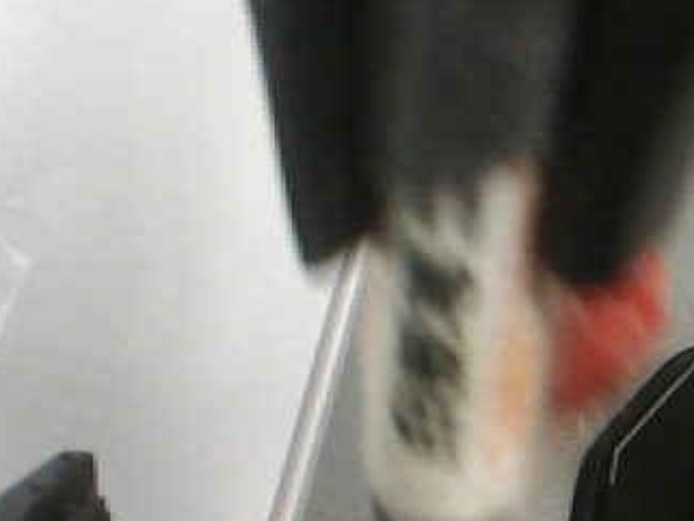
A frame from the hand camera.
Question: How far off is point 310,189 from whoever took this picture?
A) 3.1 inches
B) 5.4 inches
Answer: A)

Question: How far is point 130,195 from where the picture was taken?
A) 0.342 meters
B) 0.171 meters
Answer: A)

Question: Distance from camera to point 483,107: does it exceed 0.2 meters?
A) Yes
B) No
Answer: B)

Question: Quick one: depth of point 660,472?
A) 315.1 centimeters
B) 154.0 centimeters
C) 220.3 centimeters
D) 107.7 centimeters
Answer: D)

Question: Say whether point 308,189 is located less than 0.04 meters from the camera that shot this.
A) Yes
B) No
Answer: B)

